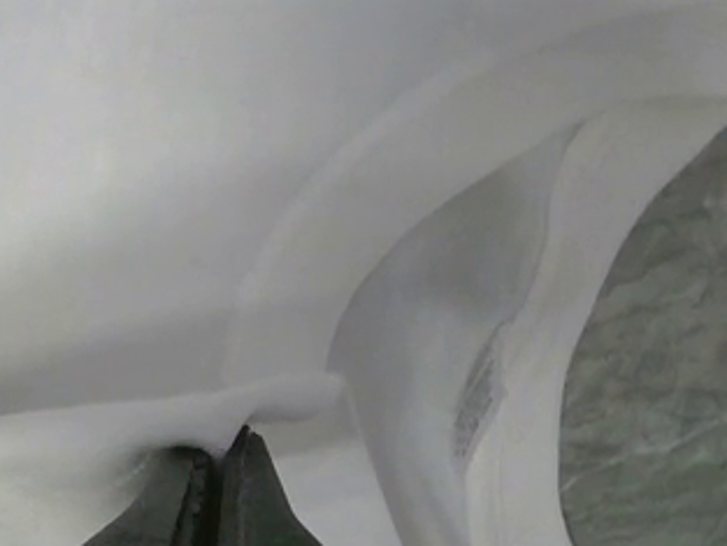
What is the Euclidean distance between point [347, 349] and point [351, 161]?
[A] 5 centimeters
[B] 9 centimeters
-> A
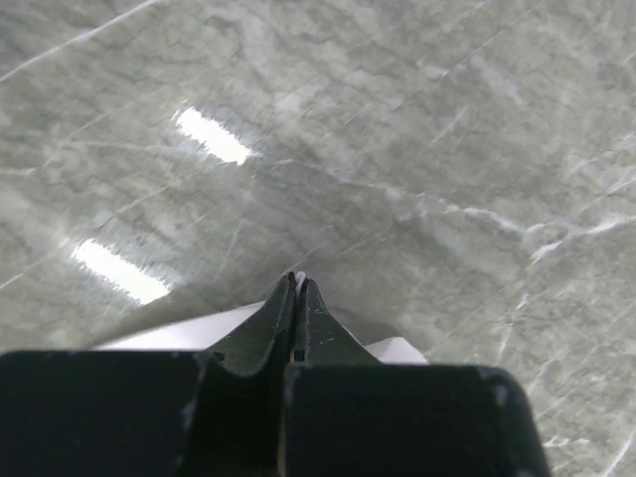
What is the Euclidean distance between point [23, 228] and point [249, 139]?
[A] 12 centimeters
[B] 22 centimeters
[C] 6 centimeters
[D] 3 centimeters
-> A
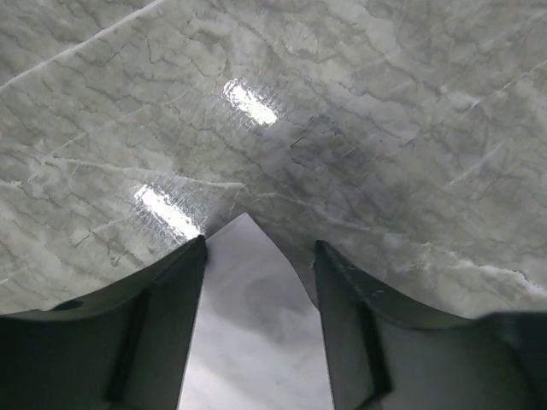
What is the Euclidean distance between point [284, 277] and point [137, 133]?
[A] 18 centimeters
[B] 9 centimeters
[C] 2 centimeters
[D] 5 centimeters
-> B
